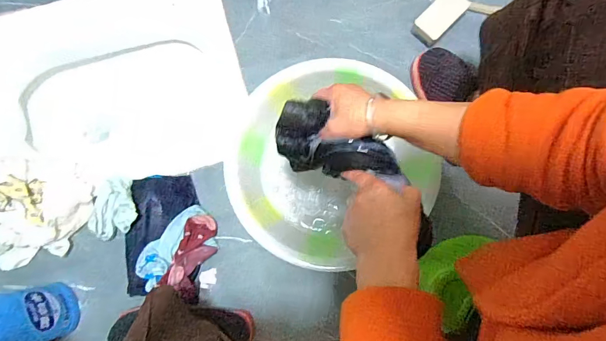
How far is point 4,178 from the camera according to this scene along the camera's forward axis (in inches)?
26.68

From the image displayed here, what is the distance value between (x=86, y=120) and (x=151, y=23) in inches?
12.06

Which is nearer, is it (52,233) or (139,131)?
(52,233)

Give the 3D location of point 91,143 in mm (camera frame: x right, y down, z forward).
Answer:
(-517, -67, 930)

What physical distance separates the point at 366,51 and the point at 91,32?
60.4 cm

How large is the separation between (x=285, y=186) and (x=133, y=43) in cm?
49.8

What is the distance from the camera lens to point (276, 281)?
0.706 metres

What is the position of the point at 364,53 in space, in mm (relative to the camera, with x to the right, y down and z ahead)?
(133, -251, 767)

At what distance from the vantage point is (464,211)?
0.700 m

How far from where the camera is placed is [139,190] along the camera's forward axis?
2.343 ft

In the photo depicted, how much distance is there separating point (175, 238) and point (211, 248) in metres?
0.067

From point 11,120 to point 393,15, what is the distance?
83.6cm

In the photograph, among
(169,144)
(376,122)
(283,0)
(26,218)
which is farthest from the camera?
(169,144)

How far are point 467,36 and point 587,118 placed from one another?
0.518 metres

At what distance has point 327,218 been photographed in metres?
0.690

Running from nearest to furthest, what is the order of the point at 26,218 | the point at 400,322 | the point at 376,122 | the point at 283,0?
the point at 400,322
the point at 376,122
the point at 26,218
the point at 283,0

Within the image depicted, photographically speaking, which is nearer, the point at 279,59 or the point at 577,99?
the point at 577,99

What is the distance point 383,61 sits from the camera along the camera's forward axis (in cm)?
76.1

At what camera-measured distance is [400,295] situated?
0.305 metres

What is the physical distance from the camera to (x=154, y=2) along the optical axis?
0.807 metres

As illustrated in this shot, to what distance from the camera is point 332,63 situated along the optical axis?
2.092ft

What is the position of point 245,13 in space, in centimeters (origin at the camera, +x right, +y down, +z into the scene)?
(-12.3, -34.0, 78.7)

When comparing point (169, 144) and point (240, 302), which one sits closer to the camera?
point (240, 302)
